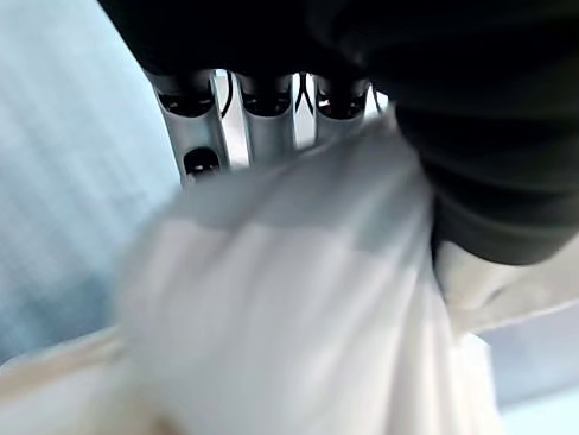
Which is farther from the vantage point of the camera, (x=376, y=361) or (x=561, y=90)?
(x=376, y=361)

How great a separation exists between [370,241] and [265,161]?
0.060 m

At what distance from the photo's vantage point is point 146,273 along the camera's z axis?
0.106 m

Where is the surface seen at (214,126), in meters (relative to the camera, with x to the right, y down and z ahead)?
(-0.028, -0.033, 0.137)

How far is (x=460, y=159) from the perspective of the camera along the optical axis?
0.233ft

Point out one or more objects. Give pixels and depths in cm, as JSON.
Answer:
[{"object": "sheet", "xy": [293, 338], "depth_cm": 9.4}]

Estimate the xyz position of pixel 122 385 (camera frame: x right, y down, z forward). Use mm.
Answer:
(-53, 54, 113)

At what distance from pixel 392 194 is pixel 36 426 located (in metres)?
0.134

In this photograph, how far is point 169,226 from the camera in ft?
0.351

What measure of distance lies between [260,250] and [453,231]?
5.5 centimetres

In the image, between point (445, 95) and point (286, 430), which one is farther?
point (286, 430)

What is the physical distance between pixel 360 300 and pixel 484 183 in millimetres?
44

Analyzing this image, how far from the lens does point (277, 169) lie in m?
0.115

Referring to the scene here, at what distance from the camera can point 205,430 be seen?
10.0 centimetres

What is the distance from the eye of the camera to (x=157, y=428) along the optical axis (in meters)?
0.105

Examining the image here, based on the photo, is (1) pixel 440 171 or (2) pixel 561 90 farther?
(1) pixel 440 171

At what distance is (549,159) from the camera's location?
6.2 cm

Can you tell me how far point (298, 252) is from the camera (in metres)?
0.102
